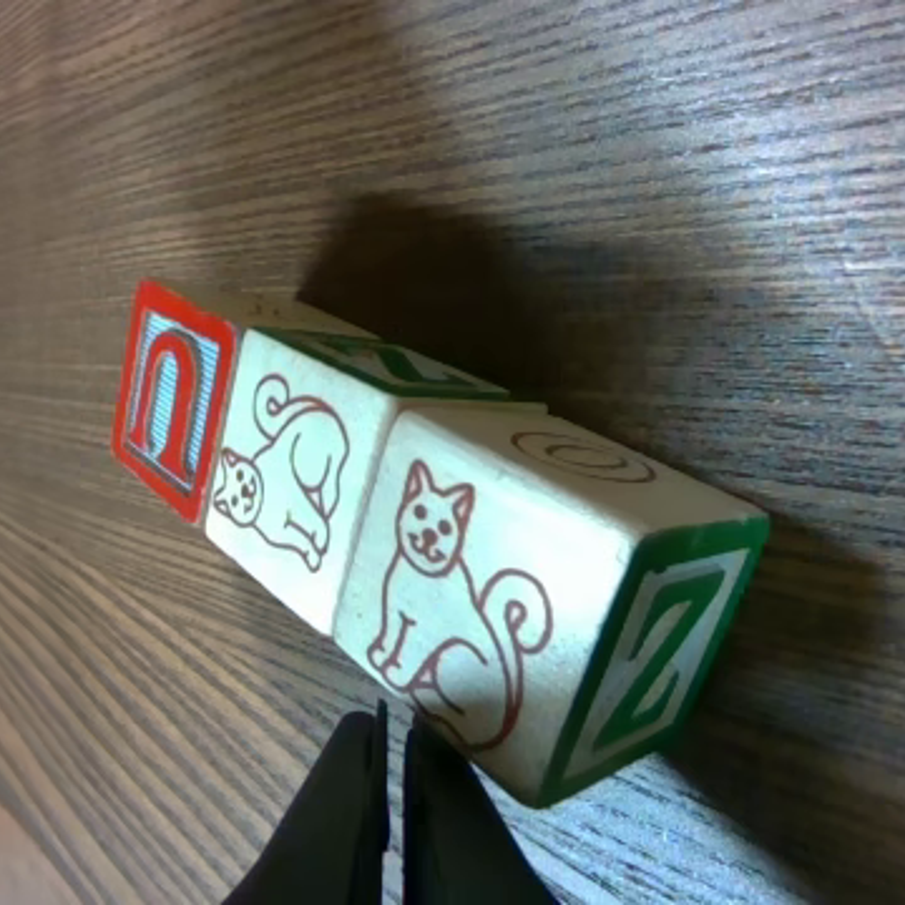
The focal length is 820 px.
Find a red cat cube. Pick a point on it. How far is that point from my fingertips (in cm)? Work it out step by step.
Where the fingertips would meet: pixel (392, 749), depth: about 9.5 cm
Red cat cube: pixel (549, 574), depth: about 7.3 cm
Ahead = object depth - fingertip depth = 7.3 - 9.5 = -2.2 cm
Right of the fingertips: about 1.4 cm
Down from the fingertips: about -2.4 cm
Total distance = sqrt(ahead^2 + right^2 + down^2) = sqrt((-2.2)^2 + 1.4^2 + (-2.4)^2) = 3.5 cm
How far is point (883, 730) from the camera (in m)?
0.080
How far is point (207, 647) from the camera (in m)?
0.168
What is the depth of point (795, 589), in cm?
8.6
